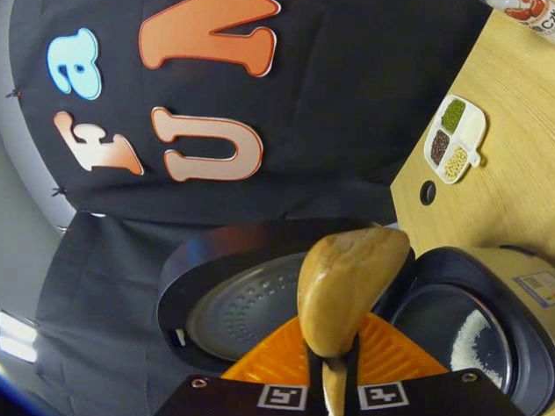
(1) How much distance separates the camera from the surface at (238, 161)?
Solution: approximately 727 mm
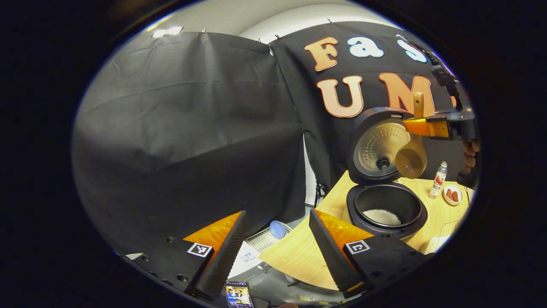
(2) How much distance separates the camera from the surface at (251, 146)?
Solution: approximately 687 mm
